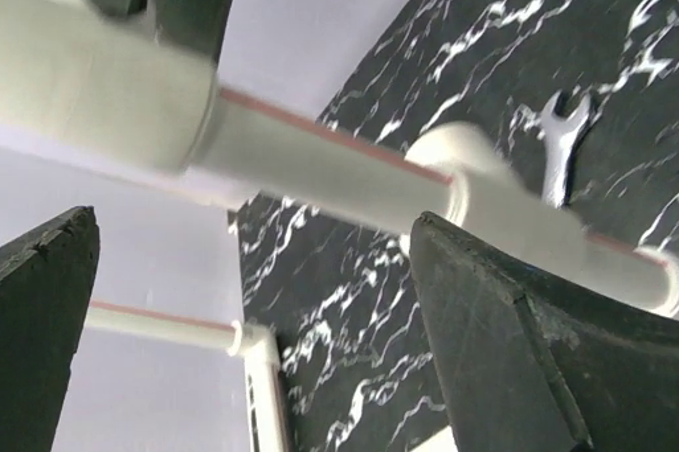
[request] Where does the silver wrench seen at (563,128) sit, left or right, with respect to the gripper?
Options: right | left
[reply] right
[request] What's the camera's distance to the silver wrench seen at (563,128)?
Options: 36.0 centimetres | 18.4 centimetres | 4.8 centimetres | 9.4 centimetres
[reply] 36.0 centimetres
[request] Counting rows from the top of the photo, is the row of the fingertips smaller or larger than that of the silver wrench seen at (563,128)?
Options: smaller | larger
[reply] larger
